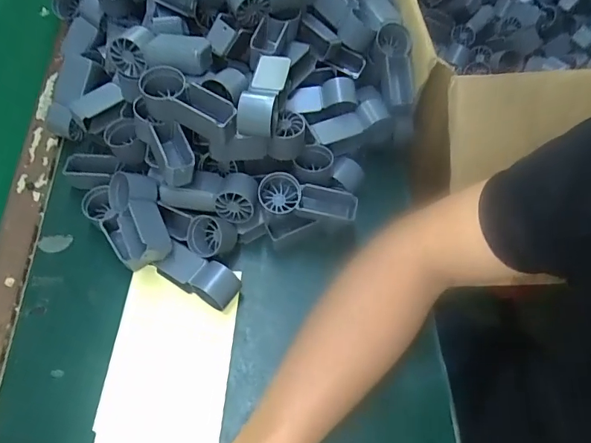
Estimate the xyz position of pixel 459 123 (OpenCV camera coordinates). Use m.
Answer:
(0.159, -0.096, 0.436)

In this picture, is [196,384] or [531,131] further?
[531,131]

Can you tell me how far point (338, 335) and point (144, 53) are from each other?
313 millimetres

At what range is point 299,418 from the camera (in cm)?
33.8

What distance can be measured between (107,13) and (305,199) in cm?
34.7

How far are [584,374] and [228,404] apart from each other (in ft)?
0.904

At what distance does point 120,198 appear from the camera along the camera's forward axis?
42.9 centimetres

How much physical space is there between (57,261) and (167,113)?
195 millimetres

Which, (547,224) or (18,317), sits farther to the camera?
(18,317)

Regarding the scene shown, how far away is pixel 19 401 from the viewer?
1.291 feet

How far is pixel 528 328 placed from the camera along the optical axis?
0.385 m

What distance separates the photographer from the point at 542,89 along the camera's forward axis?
0.437m

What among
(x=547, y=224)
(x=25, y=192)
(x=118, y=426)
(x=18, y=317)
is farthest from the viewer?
(x=25, y=192)

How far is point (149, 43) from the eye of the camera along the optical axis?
1.413 feet

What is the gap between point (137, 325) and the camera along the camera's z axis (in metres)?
0.421

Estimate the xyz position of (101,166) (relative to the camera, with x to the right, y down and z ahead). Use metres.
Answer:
(-0.211, -0.060, 0.489)

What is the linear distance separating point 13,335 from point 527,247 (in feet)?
1.477

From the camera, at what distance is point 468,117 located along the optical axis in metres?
0.436

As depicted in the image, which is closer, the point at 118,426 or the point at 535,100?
the point at 118,426

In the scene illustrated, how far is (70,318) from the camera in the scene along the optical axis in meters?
0.436

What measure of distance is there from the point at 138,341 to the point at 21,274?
14.6 cm

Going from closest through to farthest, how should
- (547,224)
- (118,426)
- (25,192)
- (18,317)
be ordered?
(547,224) < (118,426) < (18,317) < (25,192)

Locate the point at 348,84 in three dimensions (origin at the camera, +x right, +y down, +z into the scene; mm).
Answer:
(59, -152, 499)
